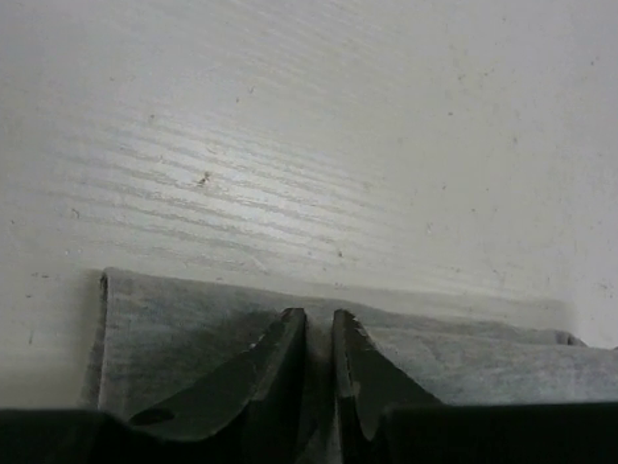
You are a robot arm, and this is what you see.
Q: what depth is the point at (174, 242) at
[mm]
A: 156 millimeters or so.
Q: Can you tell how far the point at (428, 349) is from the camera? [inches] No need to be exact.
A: 7 inches, roughly.
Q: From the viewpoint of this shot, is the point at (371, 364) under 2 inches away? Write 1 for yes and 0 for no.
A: 0
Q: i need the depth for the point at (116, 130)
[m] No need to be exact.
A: The point at (116, 130) sits about 0.15 meters away.
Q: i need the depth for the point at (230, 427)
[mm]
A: 65 millimeters, roughly.
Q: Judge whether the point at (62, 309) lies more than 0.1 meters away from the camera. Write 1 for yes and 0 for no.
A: 1
